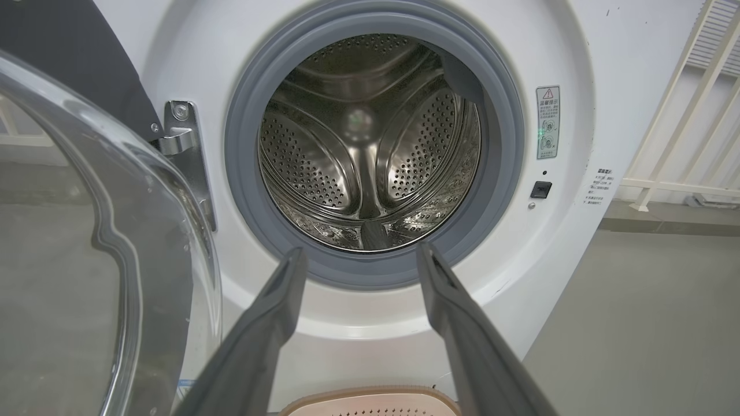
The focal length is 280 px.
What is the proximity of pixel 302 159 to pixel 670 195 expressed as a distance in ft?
4.81

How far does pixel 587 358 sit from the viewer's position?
2.031ft

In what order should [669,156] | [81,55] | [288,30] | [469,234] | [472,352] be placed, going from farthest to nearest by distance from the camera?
[669,156] > [469,234] > [288,30] > [81,55] > [472,352]

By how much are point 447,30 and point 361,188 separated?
411 millimetres

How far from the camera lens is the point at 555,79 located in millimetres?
267

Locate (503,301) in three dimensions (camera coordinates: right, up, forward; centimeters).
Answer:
(18.5, -13.7, 38.6)

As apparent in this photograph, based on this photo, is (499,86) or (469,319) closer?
(469,319)

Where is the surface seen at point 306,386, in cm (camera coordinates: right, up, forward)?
(-9.6, -28.4, 42.7)

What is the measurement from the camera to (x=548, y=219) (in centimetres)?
34.5

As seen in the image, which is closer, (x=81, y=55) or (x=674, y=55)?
(x=81, y=55)

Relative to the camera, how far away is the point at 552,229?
13.47 inches

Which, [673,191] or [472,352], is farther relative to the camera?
[673,191]

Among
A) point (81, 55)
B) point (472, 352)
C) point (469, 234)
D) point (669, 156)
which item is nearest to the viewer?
point (472, 352)

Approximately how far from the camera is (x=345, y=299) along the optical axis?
377 millimetres

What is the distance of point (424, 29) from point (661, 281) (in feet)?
3.88

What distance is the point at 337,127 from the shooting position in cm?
57.7

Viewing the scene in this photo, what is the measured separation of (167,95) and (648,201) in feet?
5.20

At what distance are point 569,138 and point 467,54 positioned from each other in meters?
0.15

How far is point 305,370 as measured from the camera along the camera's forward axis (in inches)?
16.06

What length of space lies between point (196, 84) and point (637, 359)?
985 millimetres

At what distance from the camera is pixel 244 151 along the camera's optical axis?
262 millimetres

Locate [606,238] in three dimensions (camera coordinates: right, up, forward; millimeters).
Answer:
(925, -143, 1072)

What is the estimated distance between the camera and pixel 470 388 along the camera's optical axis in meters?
0.06
